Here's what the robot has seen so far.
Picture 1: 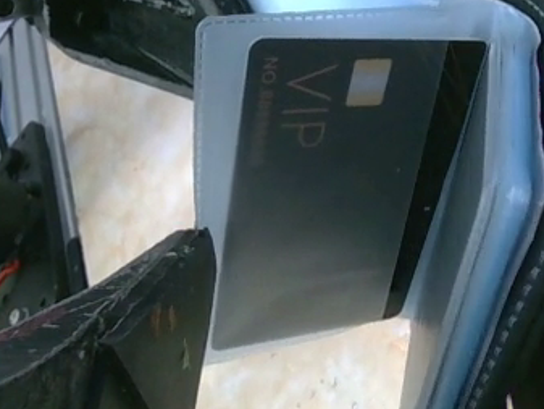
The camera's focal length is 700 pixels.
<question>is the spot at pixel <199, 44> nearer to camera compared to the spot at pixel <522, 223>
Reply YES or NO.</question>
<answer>NO</answer>
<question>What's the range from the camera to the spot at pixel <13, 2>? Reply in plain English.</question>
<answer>The camera is 20.5 cm from the spot at pixel <13, 2>.</answer>
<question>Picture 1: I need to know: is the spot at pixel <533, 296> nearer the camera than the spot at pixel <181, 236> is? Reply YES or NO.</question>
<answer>YES</answer>
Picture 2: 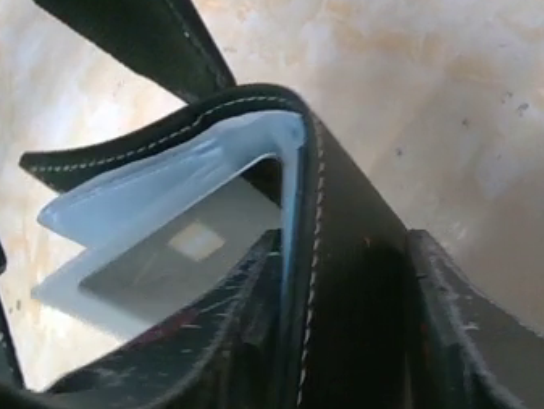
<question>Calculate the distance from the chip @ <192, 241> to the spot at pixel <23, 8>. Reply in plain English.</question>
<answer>Somewhere around 36.4 cm.</answer>
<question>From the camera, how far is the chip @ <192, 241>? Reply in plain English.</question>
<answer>It's 15.4 cm away.</answer>
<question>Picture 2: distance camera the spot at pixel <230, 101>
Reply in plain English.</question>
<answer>Maybe 13.9 cm.</answer>
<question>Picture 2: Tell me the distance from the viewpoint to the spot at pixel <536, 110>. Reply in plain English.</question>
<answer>19.5 cm from the camera.</answer>
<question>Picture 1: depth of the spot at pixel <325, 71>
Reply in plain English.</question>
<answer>12.1 cm.</answer>
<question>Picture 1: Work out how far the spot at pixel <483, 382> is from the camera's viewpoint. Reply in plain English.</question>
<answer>The camera is 8.9 cm from the spot at pixel <483, 382>.</answer>
